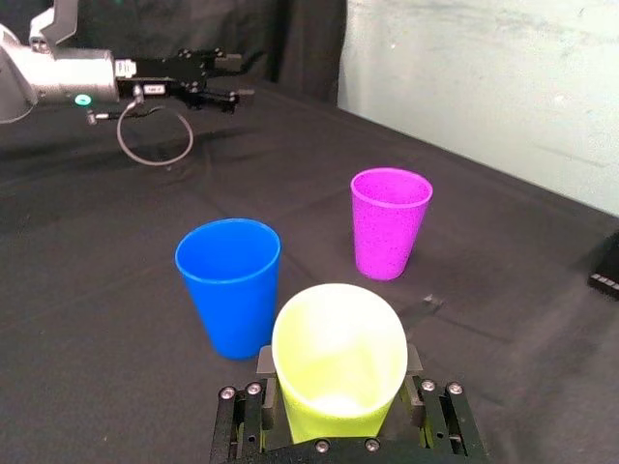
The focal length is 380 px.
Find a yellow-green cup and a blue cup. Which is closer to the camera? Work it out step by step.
Yellow-green cup: at (340, 352), depth: about 18.5 cm
Blue cup: at (228, 258), depth: about 27.2 cm
Comparison: 18.5 < 27.2
Closer to the camera: yellow-green cup
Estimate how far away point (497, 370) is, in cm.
26.0
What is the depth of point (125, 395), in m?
0.241
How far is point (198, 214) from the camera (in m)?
0.417
